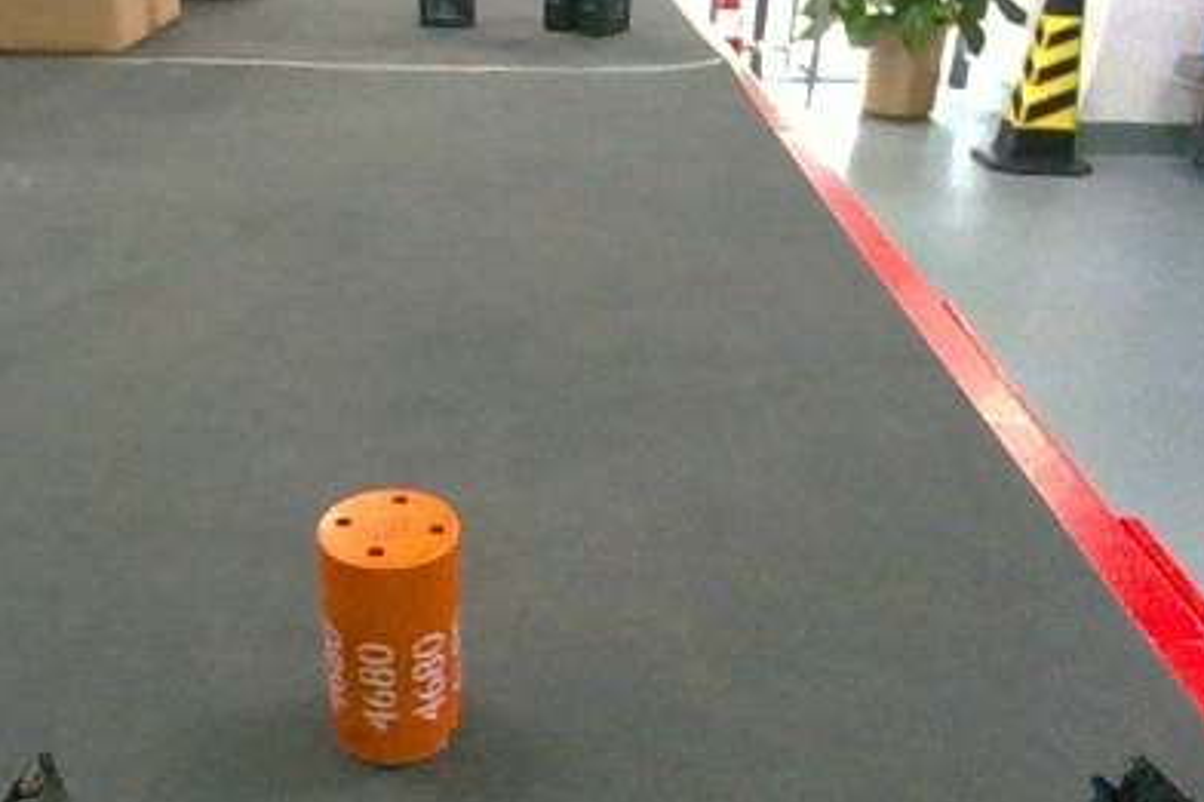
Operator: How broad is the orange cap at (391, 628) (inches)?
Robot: 1.6 in
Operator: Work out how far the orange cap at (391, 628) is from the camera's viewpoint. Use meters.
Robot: 0.373 m
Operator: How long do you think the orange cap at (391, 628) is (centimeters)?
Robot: 9.0 cm
